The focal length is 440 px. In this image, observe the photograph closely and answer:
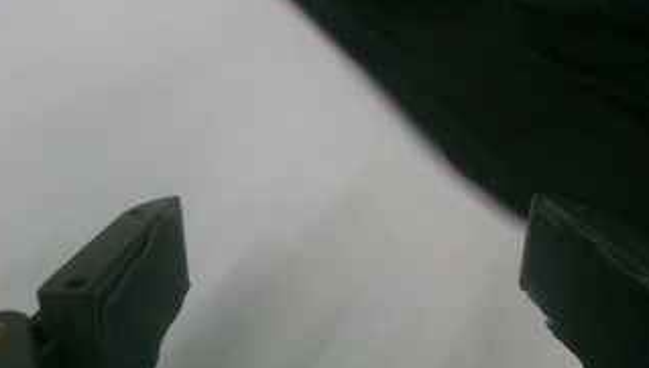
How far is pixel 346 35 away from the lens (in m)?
0.202

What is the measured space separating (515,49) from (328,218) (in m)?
0.138

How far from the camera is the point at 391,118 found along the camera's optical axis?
0.179 m

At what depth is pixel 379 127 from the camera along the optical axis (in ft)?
0.575

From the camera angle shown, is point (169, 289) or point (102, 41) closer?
point (169, 289)

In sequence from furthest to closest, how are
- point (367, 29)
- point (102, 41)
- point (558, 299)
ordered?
point (367, 29), point (102, 41), point (558, 299)

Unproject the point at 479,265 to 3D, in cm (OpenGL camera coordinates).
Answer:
(5.4, -2.9, -15.6)

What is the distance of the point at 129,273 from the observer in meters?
0.069

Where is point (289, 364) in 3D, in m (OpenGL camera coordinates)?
(-0.010, -0.052, -0.125)

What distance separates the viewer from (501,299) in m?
0.151

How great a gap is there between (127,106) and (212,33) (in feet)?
0.173

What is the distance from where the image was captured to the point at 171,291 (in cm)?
8.7

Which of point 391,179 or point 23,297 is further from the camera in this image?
point 391,179

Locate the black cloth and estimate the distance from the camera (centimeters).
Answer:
(593, 72), 22.2 centimeters

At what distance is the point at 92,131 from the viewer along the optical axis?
0.496ft

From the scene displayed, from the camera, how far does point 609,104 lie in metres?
0.212

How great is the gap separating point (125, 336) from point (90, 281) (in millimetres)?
12

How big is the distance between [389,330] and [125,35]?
152mm
